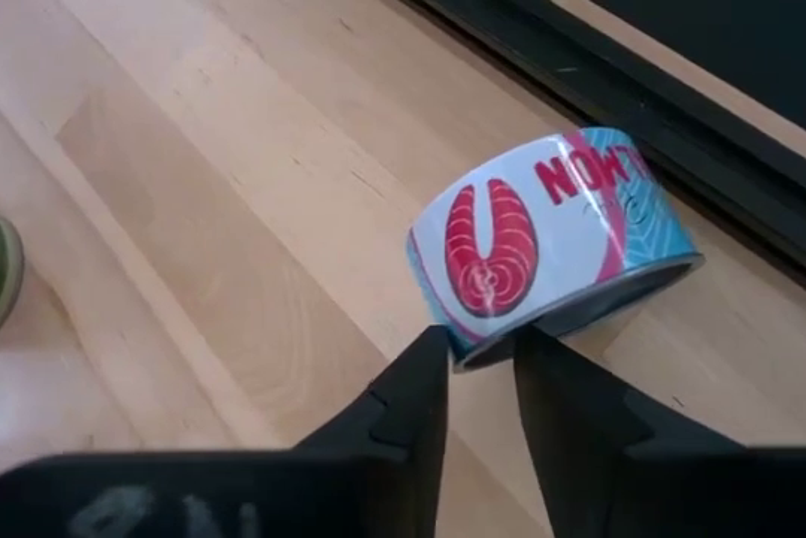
Quick one: fingertip distance to the pink-and-teal salmon label at (555, 245)? (Unit: m) Tell me briefly.
About 0.033 meters from the pink-and-teal salmon label at (555, 245).
